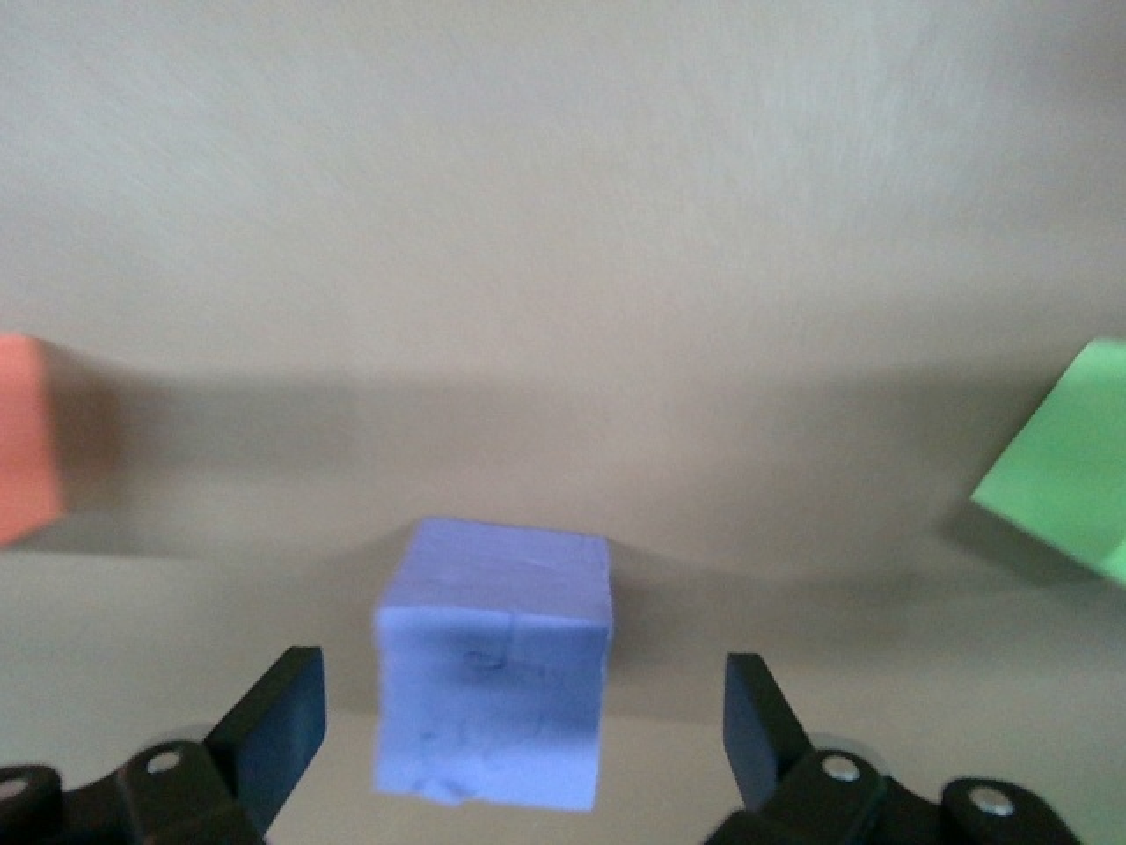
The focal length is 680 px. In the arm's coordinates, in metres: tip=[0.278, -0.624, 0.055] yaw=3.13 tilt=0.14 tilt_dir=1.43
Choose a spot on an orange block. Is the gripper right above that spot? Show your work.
Orange block: at (29, 467)
Spot straight below the gripper: (527, 674)
Error right in the picture: about -0.161 m
Error up in the picture: about 0.040 m
Picture right, in the arm's axes = (cos(yaw), sin(yaw)) = (cos(3.13), sin(3.13)) = (-1.000, 0.012)
Picture up, in the arm's axes = (-sin(yaw), cos(yaw)) = (-0.012, -1.000)
Move = error right * picture right + error up * picture up = -0.161 * (-1.000, 0.012) + 0.040 * (-0.012, -1.000) = (0.161, -0.042) m
Target = tip + move = (0.278, -0.624) + (0.161, -0.042) = (0.439, -0.666) m
Distance to move = sqrt(0.161^2 + (-0.042)^2) = 0.166 m
Lined up (within 0.02 m)? 0.166 >= 0.02, so no
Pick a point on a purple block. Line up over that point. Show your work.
Purple block: at (495, 620)
Spot straight below the gripper: (527, 674)
Error right in the picture: about -0.007 m
Error up in the picture: about 0.015 m
Picture right, in the arm's axes = (cos(yaw), sin(yaw)) = (cos(3.13), sin(3.13)) = (-1.000, 0.012)
Picture up, in the arm's axes = (-sin(yaw), cos(yaw)) = (-0.012, -1.000)
Move = error right * picture right + error up * picture up = -0.007 * (-1.000, 0.012) + 0.015 * (-0.012, -1.000) = (0.007, -0.015) m
Target = tip + move = (0.278, -0.624) + (0.007, -0.015) = (0.285, -0.639) m
Distance to move = sqrt(0.007^2 + (-0.015)^2) = 0.017 m
Lined up before the move (within 0.02 m)? 0.017 < 0.02, so yes
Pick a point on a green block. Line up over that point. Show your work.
Green block: at (1058, 483)
Spot straight below the gripper: (527, 674)
Error right in the picture: about 0.153 m
Error up in the picture: about 0.036 m
Picture right, in the arm's axes = (cos(yaw), sin(yaw)) = (cos(3.13), sin(3.13)) = (-1.000, 0.012)
Picture up, in the arm's axes = (-sin(yaw), cos(yaw)) = (-0.012, -1.000)
Move = error right * picture right + error up * picture up = 0.153 * (-1.000, 0.012) + 0.036 * (-0.012, -1.000) = (-0.153, -0.034) m
Target = tip + move = (0.278, -0.624) + (-0.153, -0.034) = (0.125, -0.658) m
Distance to move = sqrt((-0.153)^2 + (-0.034)^2) = 0.157 m
Lined up before the move (within 0.02 m)? 0.157 >= 0.02, so no
